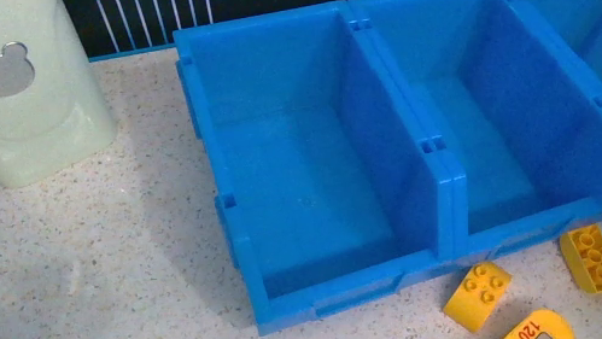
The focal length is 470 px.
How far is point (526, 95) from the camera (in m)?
0.43
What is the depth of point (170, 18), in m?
0.53
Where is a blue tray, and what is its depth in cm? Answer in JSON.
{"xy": [401, 138], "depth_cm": 35.7}
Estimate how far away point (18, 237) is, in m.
0.40
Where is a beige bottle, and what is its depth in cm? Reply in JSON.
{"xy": [25, 110], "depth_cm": 36.8}
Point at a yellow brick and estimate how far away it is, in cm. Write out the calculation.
Pixel: (481, 288)
Edge pixels: (459, 322), (496, 267)
Size in pixels = sqrt((496 - 459)^2 + (322 - 267)^2) = 66 px
Physical size: about 5.6 cm
Distance from the camera = focal length * physical size / size in pixels = 470 * 5.6 / 66 = 39.9 cm
